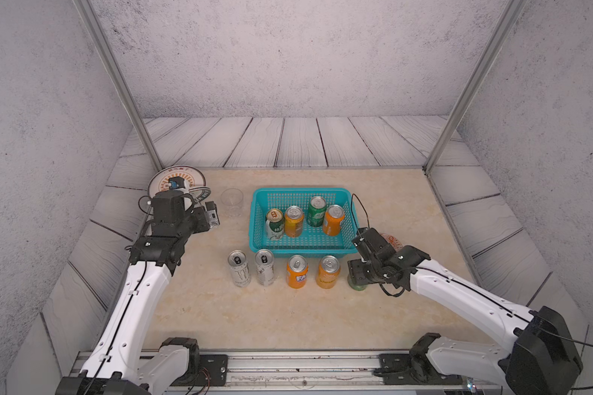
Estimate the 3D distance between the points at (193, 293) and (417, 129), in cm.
102.1
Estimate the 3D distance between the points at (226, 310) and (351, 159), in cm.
78.6
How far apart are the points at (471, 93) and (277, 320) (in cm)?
98.6
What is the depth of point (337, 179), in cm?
120.3
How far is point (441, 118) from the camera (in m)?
1.085
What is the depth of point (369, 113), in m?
1.068
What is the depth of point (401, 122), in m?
1.098
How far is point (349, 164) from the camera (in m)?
1.268
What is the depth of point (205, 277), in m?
0.925
